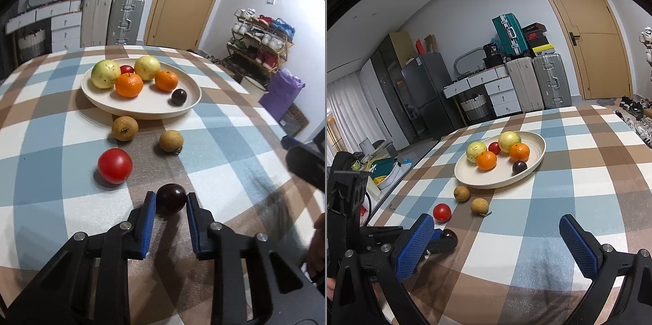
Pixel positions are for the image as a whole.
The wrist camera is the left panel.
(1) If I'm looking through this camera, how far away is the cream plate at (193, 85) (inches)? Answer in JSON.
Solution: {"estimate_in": 10.0}
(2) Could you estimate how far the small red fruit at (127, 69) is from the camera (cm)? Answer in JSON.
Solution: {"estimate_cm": 22.9}
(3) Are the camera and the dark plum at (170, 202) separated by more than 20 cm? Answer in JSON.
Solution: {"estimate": false}
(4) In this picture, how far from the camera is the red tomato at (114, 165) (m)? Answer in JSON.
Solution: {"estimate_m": 0.124}
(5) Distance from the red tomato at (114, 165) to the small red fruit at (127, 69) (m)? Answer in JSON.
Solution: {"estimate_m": 0.196}
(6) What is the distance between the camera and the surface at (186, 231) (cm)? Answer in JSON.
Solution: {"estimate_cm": 13.0}
